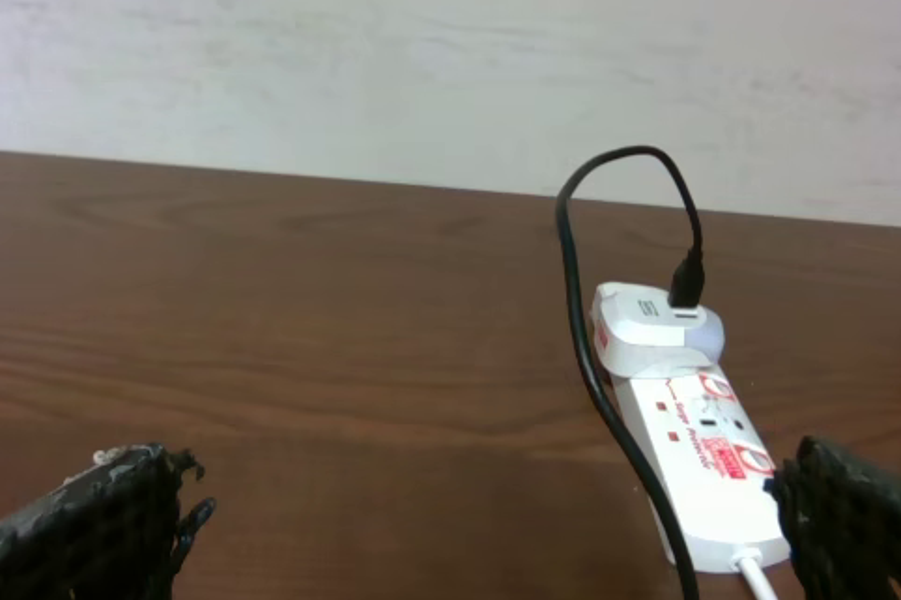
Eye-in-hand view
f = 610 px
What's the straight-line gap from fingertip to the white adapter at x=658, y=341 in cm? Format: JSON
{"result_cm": 26.8}
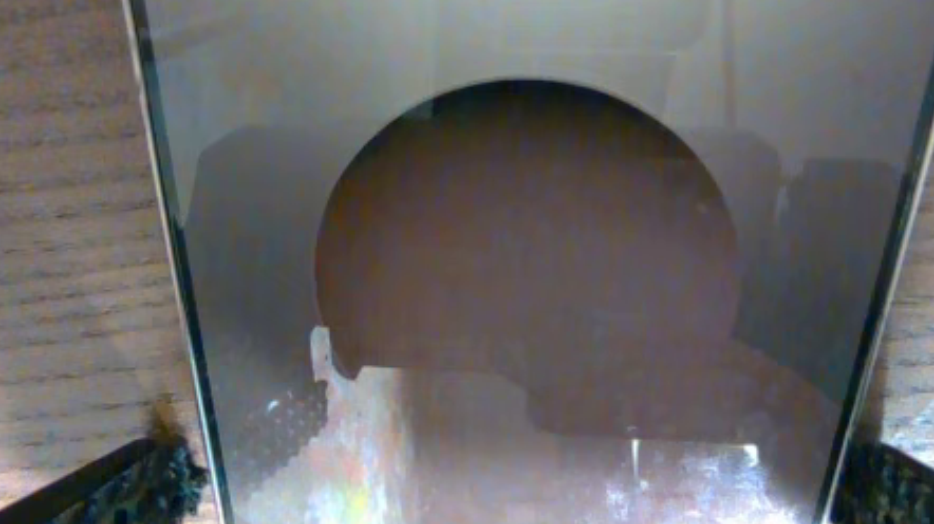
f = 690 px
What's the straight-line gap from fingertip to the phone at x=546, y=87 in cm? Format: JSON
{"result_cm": 5.5}
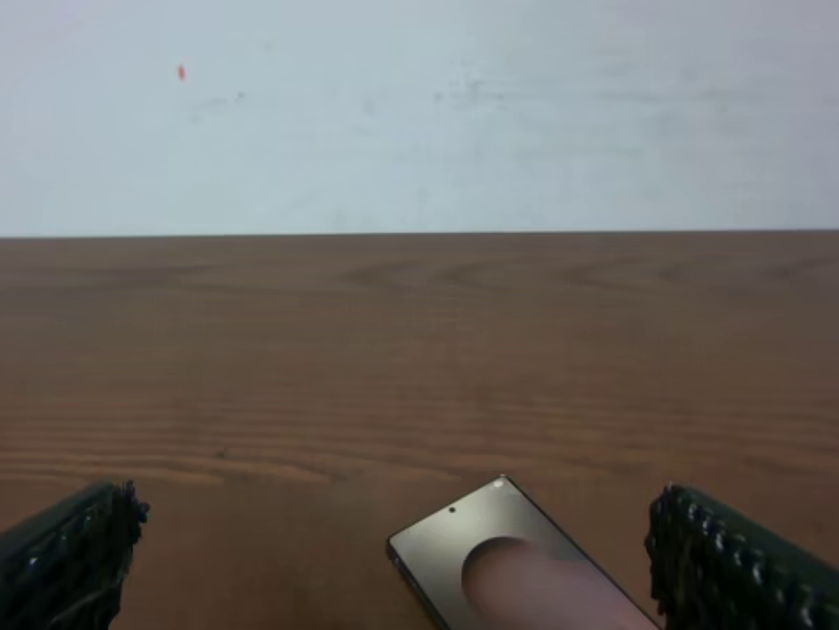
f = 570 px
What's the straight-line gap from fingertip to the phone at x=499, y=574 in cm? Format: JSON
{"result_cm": 18.9}
